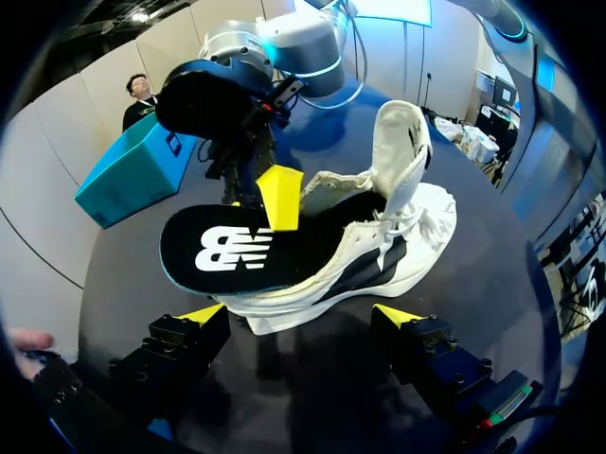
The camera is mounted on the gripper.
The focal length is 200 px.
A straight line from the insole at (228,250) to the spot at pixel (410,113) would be 5.3 inches long.
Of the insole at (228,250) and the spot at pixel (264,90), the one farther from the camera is the spot at pixel (264,90).
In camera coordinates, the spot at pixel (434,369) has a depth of 1.7 inches.
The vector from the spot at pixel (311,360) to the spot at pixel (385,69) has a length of 95.0 inches.
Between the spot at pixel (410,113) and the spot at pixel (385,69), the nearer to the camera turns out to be the spot at pixel (410,113).
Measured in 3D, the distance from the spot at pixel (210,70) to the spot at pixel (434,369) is 8.2 inches.
